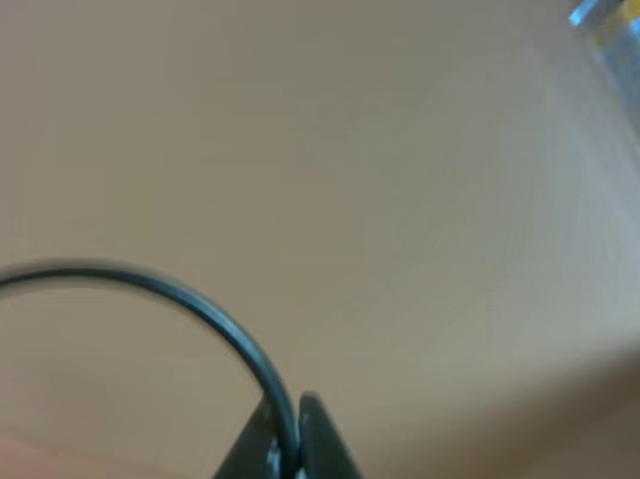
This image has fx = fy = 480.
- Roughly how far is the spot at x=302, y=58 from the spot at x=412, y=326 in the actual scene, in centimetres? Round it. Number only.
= 36
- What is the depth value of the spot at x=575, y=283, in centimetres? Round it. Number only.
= 66
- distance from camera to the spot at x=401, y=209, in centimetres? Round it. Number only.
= 51
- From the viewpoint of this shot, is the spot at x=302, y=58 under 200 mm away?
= nope
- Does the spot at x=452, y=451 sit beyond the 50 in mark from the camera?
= nope
